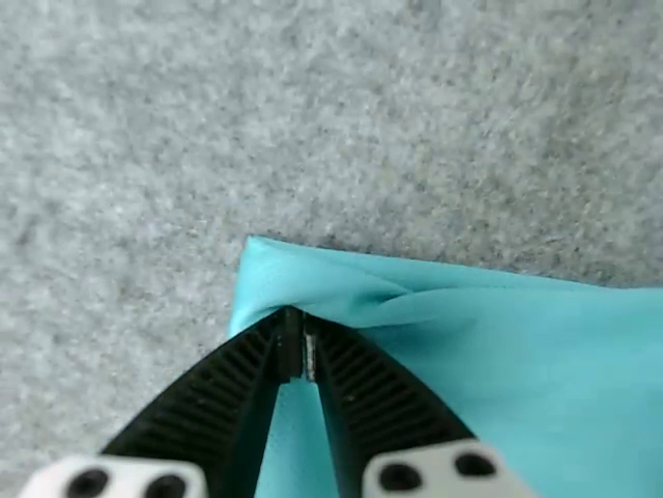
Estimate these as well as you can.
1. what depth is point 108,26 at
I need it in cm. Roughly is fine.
10 cm
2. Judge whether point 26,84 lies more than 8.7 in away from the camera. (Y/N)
N
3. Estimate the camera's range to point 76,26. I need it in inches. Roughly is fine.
4 in
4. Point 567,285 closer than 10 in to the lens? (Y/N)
Y
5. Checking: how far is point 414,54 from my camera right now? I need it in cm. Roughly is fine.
10 cm
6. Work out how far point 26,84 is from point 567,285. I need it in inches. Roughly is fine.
5 in
